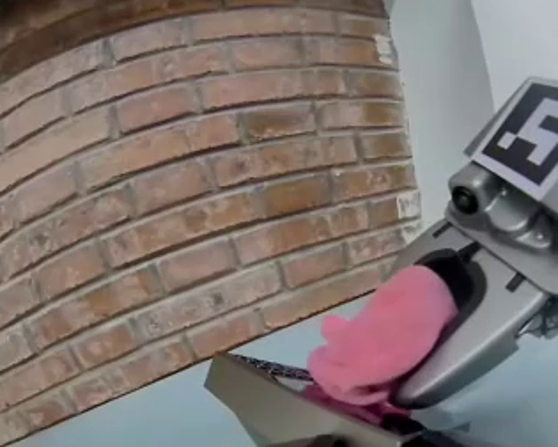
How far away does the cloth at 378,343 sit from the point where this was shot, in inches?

4.2 inches

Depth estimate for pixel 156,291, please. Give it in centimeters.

39.4 centimeters

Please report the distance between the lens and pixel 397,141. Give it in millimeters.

476 millimeters

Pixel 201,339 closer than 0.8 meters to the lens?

yes

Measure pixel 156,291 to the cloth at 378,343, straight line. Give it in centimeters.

36.8 centimeters

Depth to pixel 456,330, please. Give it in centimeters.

10.5 centimeters

